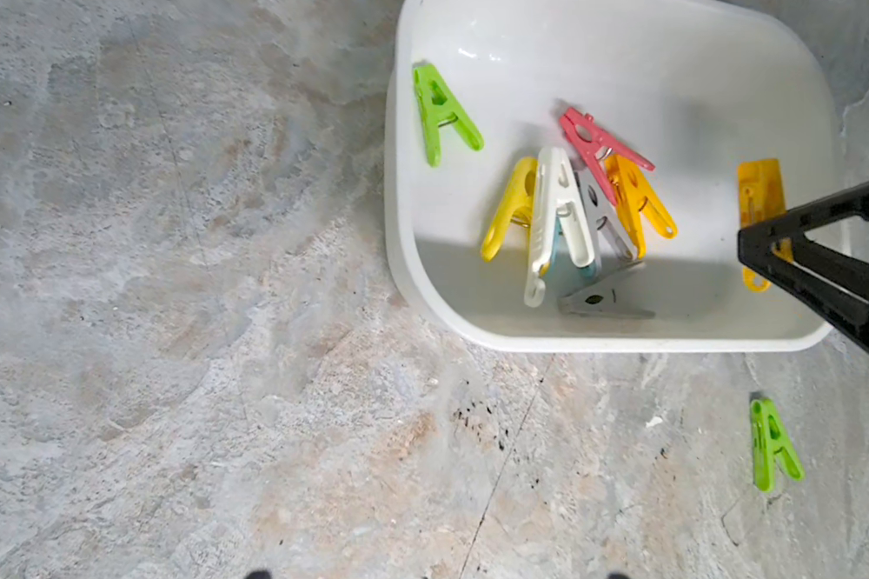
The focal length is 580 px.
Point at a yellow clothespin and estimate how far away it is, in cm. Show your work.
Position in the image: (521, 183)
Endpoints: (495, 255), (537, 160)
Size in the image = √((537 − 495)² + (255 − 160)²) = 104 px
Actual size ≈ 5.4 cm
Distance = focal length × actual size / size in the image = 580 × 5.4 / 104 = 30.1 cm
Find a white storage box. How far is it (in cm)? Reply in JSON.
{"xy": [539, 36], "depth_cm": 31.6}
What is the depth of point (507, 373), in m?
0.301
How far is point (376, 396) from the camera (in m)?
0.276
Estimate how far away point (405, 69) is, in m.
0.232
